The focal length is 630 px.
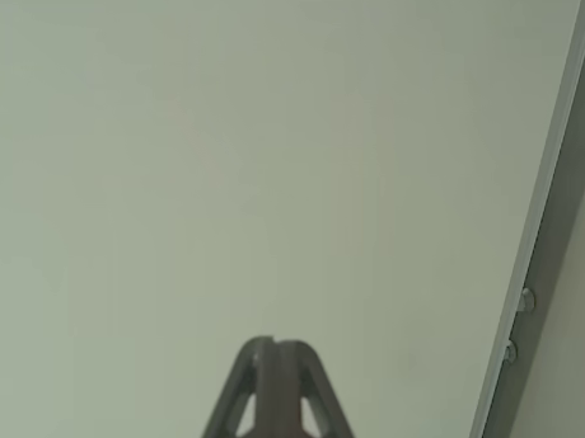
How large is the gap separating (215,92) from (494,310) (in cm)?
45.8

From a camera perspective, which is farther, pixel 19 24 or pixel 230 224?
pixel 230 224

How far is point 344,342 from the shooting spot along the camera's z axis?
2.695 ft

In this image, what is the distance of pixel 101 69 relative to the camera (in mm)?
651

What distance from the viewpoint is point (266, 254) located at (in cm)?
75.6

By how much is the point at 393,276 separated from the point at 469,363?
0.627 feet

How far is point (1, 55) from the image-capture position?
2.066 ft

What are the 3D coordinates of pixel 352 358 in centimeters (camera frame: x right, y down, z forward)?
(8.2, 19.0, 83.6)

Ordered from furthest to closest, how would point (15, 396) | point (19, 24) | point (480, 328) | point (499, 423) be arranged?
point (499, 423) → point (480, 328) → point (15, 396) → point (19, 24)

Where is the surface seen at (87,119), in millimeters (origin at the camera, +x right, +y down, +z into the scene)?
(-217, -104, 667)

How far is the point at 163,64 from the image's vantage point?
659 millimetres

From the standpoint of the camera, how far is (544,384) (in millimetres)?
870

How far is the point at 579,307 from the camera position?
0.805 m

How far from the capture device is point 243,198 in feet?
2.380

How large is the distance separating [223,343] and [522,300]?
43.2 cm

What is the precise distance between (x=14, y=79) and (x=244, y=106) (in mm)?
236

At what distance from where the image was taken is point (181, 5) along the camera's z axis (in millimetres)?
643

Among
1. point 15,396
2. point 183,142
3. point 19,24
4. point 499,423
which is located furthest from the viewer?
point 499,423

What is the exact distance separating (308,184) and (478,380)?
0.395m

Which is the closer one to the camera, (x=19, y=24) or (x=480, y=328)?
(x=19, y=24)

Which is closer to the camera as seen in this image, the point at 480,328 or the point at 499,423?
the point at 480,328

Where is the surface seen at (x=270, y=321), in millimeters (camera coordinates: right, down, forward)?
(-28, 132, 790)

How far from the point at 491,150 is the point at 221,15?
33.6 centimetres
